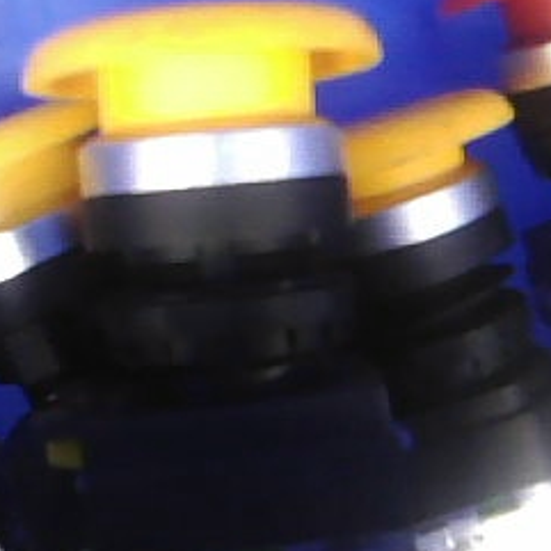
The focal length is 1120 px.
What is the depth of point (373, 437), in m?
0.11
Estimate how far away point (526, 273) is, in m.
0.17
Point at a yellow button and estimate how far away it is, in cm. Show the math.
Position in the image: (225, 62)
Endpoints: (25, 81), (381, 51)
Size in the image = √((381 − 25)² + (81 − 51)²) = 357 px
Real size ≈ 3.7 cm
Distance = focal length × real size ÷ size in the image = 1120 × 3.7 ÷ 357 = 11.6 cm
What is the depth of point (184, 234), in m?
0.11
